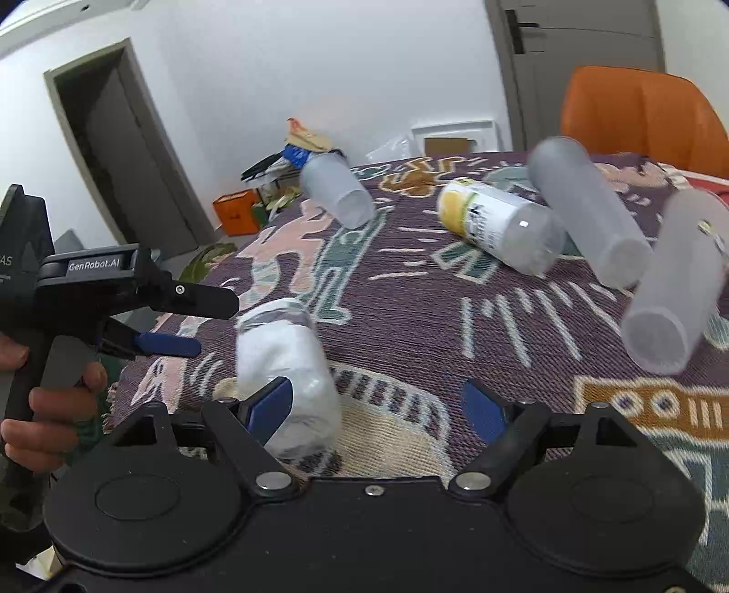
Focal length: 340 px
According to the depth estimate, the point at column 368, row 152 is 186.6 centimetres from the camera.
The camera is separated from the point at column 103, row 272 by 12.5 centimetres.
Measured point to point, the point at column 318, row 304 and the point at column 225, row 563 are 30.5 centimetres apart.
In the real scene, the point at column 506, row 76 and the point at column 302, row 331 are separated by 167.4 centimetres, point to point.
